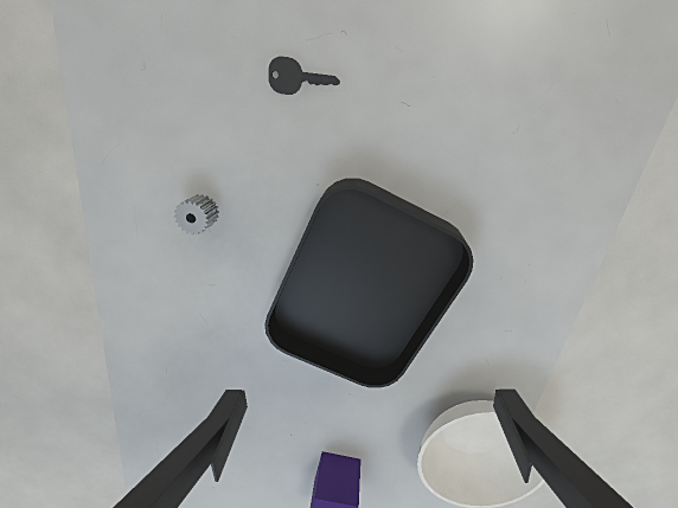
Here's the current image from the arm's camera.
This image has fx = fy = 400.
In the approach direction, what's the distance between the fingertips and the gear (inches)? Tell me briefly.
The remaining forward travel before the fingers are even with the gear is 4.5 inches.
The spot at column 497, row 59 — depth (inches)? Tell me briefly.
The z-distance from the camera to the spot at column 497, row 59 is 8.9 inches.
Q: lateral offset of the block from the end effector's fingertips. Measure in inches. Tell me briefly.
The left/right gap between the gripper fingers and the block measures 1.0 inches left.
